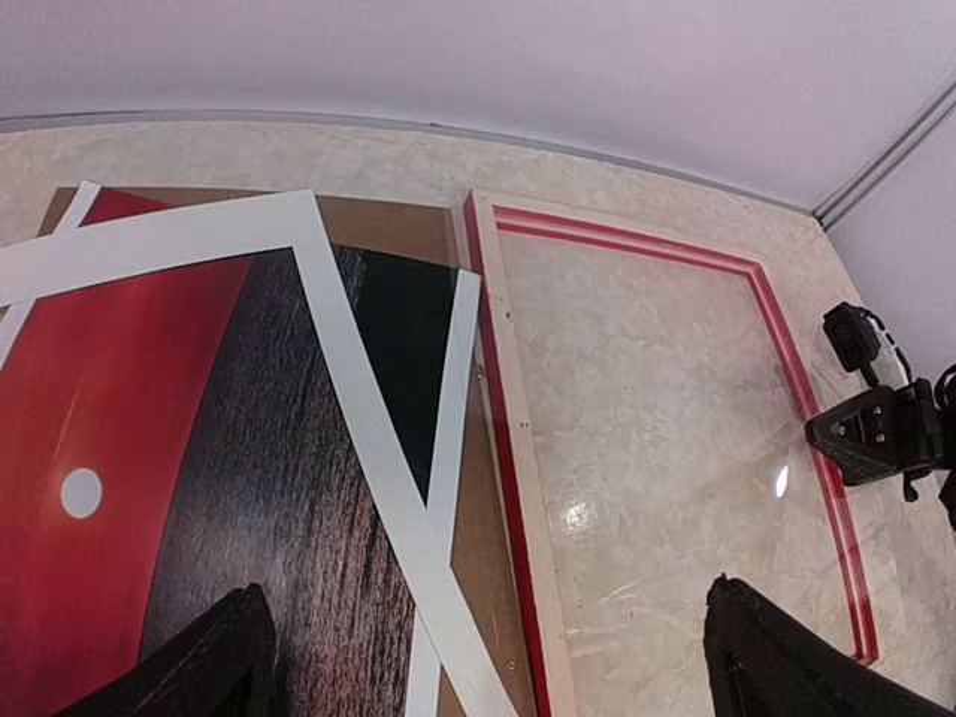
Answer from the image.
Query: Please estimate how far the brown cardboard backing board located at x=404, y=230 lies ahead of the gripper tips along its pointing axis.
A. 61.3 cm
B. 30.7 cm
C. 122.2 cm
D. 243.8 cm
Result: B. 30.7 cm
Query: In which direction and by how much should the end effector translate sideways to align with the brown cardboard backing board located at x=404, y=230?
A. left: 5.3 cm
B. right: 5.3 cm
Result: A. left: 5.3 cm
